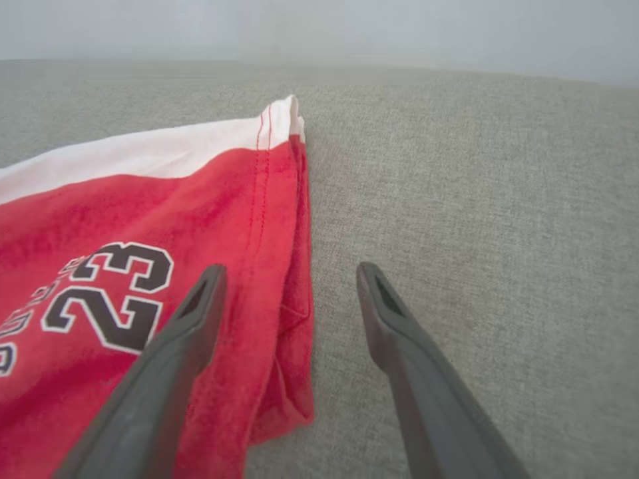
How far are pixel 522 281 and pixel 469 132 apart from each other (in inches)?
3.34

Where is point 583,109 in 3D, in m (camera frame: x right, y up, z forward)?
(0.133, 0.065, 0.168)

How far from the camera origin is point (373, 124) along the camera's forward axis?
0.593 ft

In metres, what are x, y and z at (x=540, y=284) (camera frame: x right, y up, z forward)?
(0.077, -0.016, 0.114)

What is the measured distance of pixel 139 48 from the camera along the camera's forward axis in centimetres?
43.8

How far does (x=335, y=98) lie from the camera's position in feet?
0.670

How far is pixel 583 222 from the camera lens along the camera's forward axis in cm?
12.6

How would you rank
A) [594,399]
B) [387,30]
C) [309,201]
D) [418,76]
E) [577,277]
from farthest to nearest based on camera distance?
[387,30], [418,76], [309,201], [577,277], [594,399]

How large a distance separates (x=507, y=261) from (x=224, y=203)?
0.116m

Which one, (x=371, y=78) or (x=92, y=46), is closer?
(x=371, y=78)

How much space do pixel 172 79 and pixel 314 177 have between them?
17.2 cm

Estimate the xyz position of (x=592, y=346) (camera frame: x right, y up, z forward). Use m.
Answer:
(0.086, -0.034, 0.100)

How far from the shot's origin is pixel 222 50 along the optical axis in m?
0.400

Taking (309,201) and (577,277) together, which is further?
(309,201)

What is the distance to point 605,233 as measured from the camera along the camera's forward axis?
12.2cm

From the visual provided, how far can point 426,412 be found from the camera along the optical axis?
0.060m

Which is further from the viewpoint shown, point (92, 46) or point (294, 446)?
point (92, 46)

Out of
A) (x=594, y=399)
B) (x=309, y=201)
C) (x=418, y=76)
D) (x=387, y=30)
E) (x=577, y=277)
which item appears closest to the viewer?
(x=594, y=399)

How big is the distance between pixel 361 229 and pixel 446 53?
27.6 cm

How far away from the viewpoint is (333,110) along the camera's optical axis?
19.4 cm

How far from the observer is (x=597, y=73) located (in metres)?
0.292

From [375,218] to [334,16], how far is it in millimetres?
285
